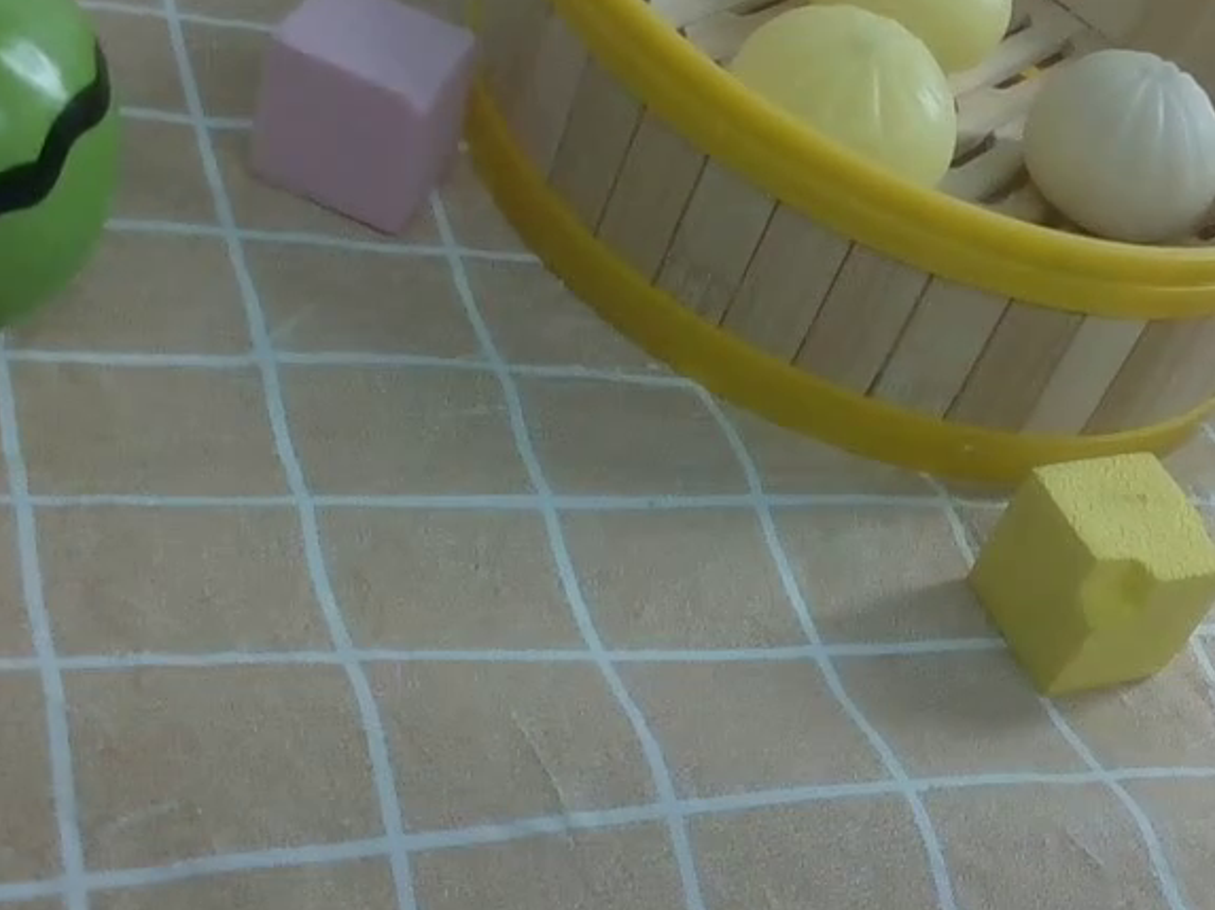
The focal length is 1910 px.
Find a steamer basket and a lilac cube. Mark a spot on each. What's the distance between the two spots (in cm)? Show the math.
Steamer basket: at (953, 336), depth ≈ 41.2 cm
Lilac cube: at (367, 66), depth ≈ 40.3 cm
Gap across the image ≈ 13.6 cm
Depth gap = 41.2 - 40.3 = 0.9 cm
Distance = √(gap across the image² + depth gap²) = √(13.6² + 0.9²) = 13.6 cm
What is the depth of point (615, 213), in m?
0.421
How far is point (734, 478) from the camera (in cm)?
40.9
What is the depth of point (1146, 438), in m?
0.459
